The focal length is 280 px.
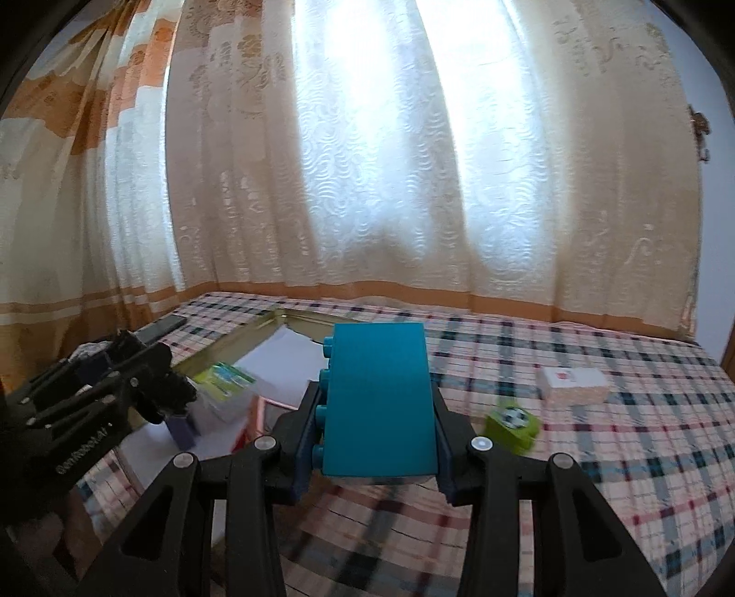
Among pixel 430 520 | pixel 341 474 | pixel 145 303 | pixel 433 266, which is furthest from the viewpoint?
pixel 145 303

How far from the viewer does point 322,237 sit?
19.36 inches

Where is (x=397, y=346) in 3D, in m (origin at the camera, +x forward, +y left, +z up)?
(0.111, -0.011, -0.012)

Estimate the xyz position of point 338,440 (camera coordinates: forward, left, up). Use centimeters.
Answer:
(8.6, 1.0, -4.1)

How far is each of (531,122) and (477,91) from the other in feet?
0.298

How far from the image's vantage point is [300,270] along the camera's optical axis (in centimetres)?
54.6

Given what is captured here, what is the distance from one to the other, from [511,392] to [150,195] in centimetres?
94.3

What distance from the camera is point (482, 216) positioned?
39.0 cm

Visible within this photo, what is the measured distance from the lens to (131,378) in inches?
4.39

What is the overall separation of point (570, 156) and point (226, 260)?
28.74 inches

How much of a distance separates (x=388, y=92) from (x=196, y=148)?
0.472m

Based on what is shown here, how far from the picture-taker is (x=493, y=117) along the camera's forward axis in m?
0.305

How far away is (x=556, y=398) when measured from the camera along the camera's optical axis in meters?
0.234

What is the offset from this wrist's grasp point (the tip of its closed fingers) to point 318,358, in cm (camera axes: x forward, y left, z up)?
(22.1, 6.8, -1.7)

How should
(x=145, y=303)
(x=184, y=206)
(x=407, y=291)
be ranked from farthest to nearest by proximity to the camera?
(x=145, y=303), (x=184, y=206), (x=407, y=291)

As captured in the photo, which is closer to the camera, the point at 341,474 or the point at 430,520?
the point at 341,474

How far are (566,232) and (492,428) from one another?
33.6 cm

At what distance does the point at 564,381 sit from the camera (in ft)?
0.775

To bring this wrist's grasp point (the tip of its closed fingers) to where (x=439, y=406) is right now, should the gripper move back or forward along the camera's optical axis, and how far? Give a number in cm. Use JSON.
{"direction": "back", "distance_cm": 3.5}

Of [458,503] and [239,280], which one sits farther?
[239,280]

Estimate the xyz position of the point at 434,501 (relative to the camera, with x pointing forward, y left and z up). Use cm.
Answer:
(16.9, -4.6, -13.4)

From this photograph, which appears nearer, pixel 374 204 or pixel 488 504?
pixel 488 504

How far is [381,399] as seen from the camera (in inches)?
3.76

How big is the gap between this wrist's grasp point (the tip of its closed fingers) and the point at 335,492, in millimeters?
112

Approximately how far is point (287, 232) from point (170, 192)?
0.381 meters

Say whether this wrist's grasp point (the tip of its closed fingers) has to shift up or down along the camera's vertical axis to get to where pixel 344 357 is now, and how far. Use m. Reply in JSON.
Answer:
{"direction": "up", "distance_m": 0.021}

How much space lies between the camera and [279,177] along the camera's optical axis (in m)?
0.458
